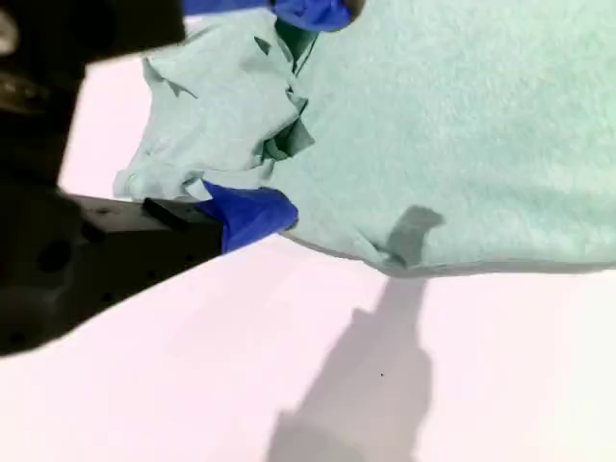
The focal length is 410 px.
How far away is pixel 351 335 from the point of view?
14.7 cm

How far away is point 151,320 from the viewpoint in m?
0.209

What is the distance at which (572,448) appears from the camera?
10.5 cm

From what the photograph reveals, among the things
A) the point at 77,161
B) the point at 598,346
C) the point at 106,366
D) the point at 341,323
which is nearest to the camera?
the point at 598,346

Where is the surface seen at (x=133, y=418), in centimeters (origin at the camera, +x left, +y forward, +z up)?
(8.9, 19.3, -9.8)

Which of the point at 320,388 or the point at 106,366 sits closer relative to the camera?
the point at 320,388

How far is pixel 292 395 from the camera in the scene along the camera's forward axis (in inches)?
6.01

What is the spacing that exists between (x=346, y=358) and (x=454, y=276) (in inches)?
1.94

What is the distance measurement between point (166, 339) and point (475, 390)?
142mm

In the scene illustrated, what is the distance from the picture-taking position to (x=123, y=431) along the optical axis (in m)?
0.194

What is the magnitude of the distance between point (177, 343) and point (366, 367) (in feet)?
0.323

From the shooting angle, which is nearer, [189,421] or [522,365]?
[522,365]

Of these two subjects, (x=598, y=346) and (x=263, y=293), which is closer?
(x=598, y=346)

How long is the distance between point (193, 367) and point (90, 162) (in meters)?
0.203

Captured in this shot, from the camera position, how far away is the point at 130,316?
219 millimetres

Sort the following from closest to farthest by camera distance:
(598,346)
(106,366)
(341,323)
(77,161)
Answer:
(598,346), (341,323), (106,366), (77,161)

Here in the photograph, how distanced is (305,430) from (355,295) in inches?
2.08

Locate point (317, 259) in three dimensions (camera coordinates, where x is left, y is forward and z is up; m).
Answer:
(0.005, 0.166, -0.016)

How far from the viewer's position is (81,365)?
0.747 ft

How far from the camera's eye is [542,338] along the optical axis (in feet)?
0.381

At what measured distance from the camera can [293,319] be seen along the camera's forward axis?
163mm

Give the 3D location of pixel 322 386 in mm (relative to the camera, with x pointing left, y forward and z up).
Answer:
(2, 147, -63)

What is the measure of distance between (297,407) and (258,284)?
0.182 feet
